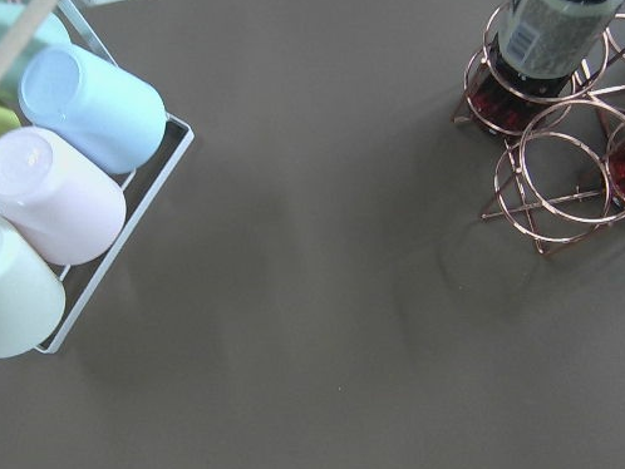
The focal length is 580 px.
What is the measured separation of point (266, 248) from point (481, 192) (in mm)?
169

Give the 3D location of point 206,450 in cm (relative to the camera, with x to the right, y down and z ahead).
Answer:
(-7.6, 15.5, 42.1)

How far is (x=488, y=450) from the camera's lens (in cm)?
42.2

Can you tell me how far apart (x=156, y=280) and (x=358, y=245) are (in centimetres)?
15.5

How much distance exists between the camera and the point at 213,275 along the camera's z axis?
0.440 meters

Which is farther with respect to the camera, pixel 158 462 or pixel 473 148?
pixel 473 148

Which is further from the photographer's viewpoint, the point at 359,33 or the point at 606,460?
the point at 359,33

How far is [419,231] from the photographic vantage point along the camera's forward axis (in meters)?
0.446

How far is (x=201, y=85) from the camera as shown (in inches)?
18.24

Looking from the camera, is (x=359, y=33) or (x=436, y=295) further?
(x=359, y=33)

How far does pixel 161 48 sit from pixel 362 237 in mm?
225

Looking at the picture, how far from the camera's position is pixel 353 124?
18.06 inches

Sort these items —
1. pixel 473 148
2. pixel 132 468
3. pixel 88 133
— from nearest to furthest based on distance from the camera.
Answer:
pixel 88 133, pixel 132 468, pixel 473 148

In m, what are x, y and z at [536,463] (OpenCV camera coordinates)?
(0.157, 0.161, 0.421)

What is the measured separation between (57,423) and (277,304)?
18.2 centimetres

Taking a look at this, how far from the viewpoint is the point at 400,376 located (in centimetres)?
43.0

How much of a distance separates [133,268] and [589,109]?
0.374 meters

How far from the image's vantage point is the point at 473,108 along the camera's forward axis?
0.454 meters

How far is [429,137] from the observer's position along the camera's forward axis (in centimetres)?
45.8

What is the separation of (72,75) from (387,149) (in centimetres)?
24.4

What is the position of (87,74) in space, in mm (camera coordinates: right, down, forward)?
(-117, -83, 297)

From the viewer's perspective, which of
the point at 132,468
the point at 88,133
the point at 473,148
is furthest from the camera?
the point at 473,148

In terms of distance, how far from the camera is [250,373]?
429mm
